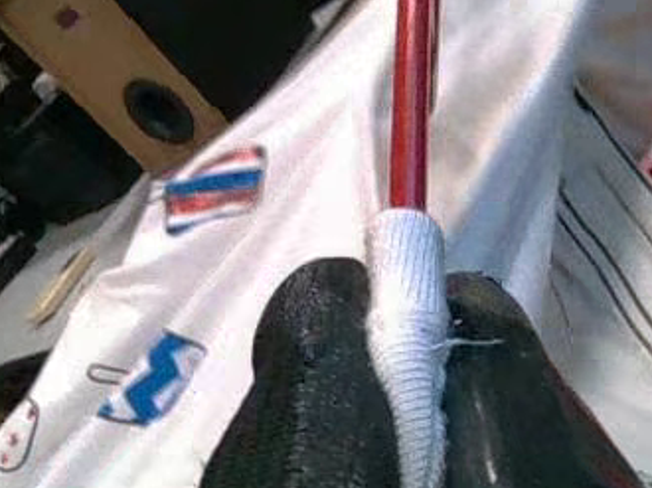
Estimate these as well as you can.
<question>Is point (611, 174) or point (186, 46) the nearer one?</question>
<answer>point (611, 174)</answer>
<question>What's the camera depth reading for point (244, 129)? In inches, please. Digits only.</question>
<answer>12.2</answer>
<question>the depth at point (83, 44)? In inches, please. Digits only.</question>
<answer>42.5</answer>
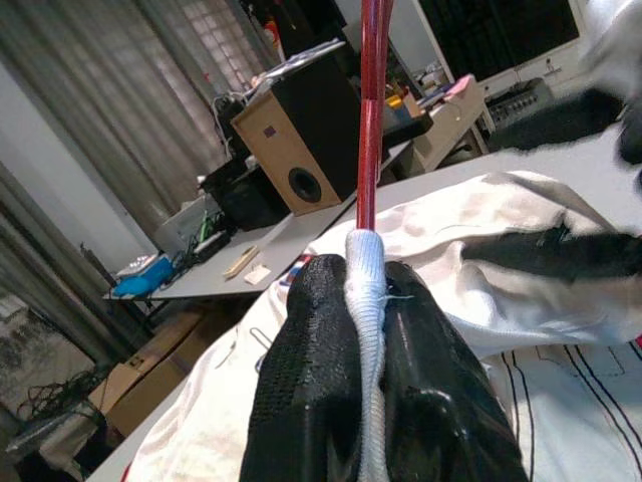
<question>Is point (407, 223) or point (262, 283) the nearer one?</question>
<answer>point (407, 223)</answer>
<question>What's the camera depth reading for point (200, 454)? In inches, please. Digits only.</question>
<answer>10.6</answer>
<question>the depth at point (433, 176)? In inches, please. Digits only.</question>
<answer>34.0</answer>
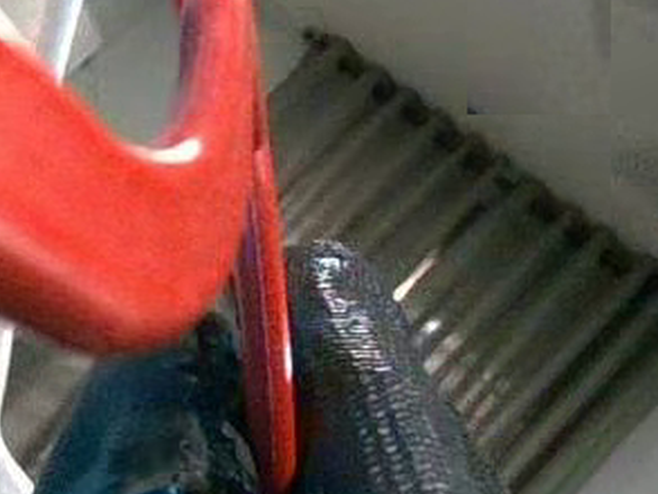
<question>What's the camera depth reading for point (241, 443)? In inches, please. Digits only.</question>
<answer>2.6</answer>
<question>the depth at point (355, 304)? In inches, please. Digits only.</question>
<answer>3.0</answer>
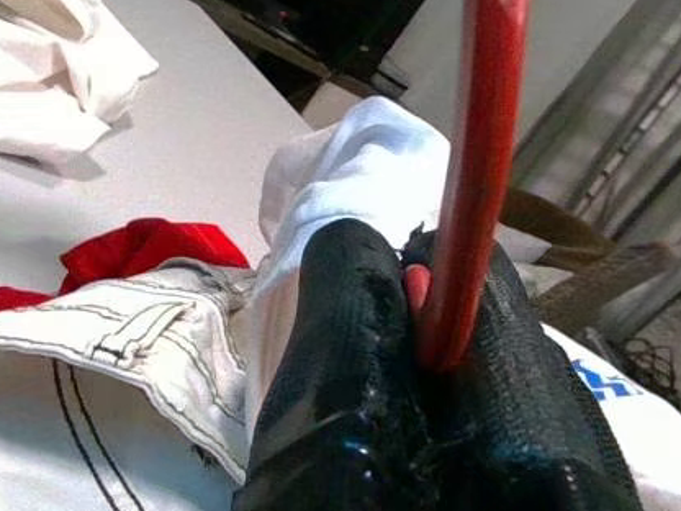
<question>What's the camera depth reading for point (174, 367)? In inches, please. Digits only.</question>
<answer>7.2</answer>
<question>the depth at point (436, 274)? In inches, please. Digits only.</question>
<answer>2.5</answer>
